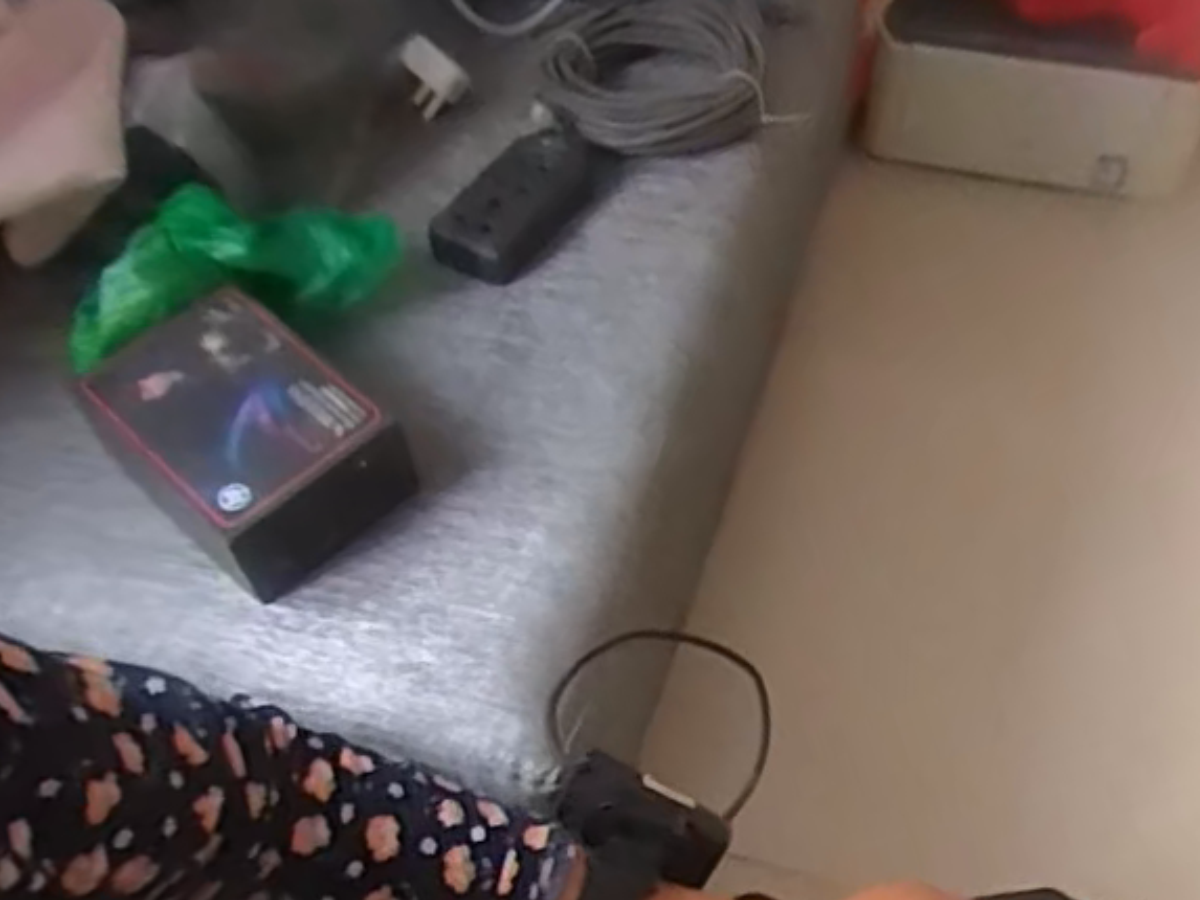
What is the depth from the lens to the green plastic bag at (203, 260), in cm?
77.5
